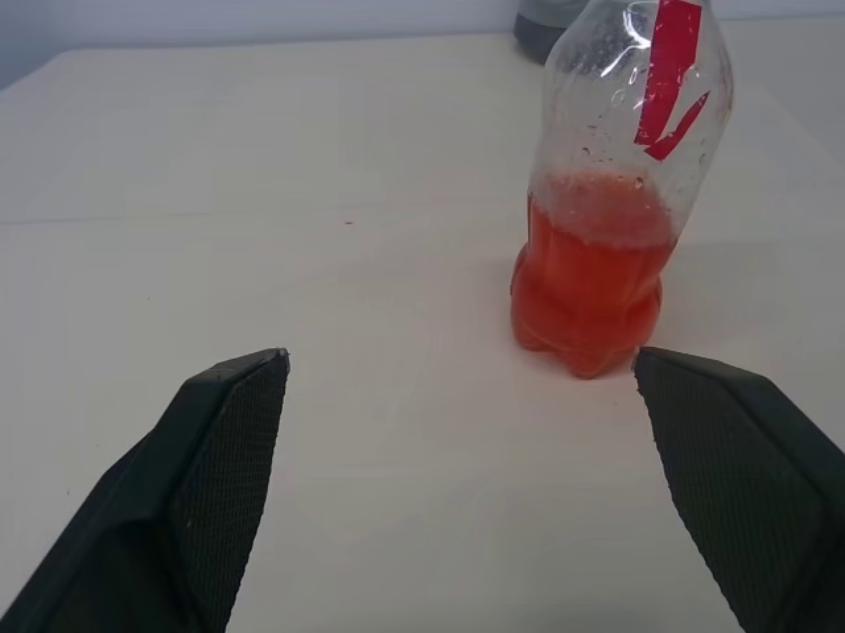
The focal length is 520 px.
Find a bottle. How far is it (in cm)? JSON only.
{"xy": [638, 95], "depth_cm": 14.7}
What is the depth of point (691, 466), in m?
0.082
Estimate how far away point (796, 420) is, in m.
0.068
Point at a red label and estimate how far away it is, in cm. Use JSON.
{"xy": [674, 42], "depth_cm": 14.0}
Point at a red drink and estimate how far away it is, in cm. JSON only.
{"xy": [588, 293], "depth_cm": 19.1}
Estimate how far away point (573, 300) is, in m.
0.195
